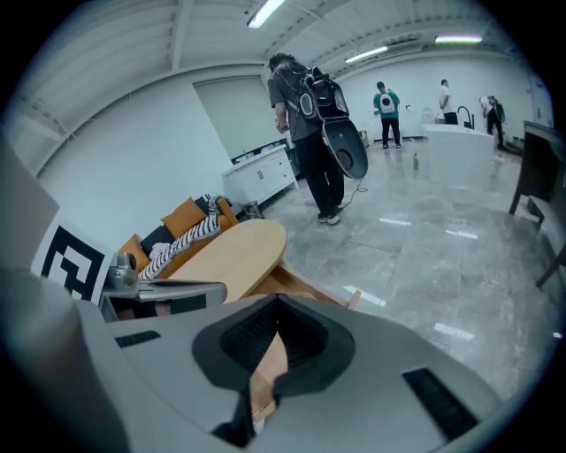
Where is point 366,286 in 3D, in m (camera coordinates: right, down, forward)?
(0.454, 0.301, 0.601)

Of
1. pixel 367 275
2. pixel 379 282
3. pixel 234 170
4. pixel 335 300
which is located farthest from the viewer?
pixel 234 170

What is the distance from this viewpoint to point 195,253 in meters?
1.313

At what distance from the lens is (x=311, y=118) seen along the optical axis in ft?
2.359

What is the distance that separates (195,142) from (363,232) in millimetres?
2374

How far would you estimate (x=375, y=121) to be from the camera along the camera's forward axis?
124.28 inches

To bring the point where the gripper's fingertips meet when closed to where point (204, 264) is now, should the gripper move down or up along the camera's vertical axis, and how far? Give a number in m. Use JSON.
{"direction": "down", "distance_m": 0.104}

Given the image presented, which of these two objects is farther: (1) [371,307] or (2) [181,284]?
(1) [371,307]

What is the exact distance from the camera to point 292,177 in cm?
220.0

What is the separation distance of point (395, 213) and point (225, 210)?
1.671 m

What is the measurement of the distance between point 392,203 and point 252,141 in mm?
2442

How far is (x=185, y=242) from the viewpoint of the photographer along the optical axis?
1253 mm

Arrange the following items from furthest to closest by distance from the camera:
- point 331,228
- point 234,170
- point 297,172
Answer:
point 297,172
point 234,170
point 331,228

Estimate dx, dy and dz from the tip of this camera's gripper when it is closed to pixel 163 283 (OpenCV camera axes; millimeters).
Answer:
(-142, 16, 24)

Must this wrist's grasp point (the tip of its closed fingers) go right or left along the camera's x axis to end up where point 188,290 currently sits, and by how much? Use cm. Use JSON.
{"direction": "left", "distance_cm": 8.9}

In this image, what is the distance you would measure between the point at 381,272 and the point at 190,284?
83.8 centimetres

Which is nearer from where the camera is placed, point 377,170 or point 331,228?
point 331,228

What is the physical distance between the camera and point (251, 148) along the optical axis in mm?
2258

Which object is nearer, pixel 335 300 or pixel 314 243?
pixel 335 300

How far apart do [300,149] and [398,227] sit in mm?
936

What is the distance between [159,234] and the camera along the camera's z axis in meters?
1.452

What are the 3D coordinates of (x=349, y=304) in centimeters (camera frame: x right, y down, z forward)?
(16.9, 18.4, 27.8)

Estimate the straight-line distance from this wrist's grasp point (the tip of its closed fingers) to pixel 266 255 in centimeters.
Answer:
32.6

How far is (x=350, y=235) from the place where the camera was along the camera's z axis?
0.940m

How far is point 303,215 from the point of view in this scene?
1.469m

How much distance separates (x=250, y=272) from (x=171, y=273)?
1.368m

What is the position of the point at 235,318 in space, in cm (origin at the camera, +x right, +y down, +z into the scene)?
(-2.9, 5.7, 7.5)
